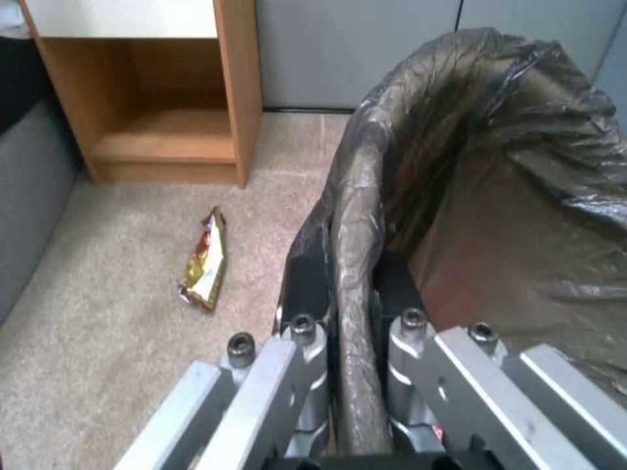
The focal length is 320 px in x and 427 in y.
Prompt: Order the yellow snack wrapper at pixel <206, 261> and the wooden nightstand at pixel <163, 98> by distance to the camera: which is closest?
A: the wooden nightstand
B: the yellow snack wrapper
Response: B

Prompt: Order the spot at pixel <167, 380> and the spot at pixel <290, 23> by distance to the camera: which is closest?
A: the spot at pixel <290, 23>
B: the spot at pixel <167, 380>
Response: B

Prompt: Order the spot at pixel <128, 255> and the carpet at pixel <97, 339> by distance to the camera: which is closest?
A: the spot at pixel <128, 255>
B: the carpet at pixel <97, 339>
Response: B

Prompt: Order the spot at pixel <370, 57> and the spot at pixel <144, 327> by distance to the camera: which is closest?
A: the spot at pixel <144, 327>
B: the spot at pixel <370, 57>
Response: A

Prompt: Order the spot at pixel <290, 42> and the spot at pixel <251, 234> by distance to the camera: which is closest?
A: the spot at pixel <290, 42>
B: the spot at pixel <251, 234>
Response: B

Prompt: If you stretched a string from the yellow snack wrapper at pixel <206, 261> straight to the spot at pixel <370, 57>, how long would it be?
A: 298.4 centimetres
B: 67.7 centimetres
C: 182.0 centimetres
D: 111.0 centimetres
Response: B

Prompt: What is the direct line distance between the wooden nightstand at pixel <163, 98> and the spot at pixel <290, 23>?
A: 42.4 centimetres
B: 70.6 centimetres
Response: A

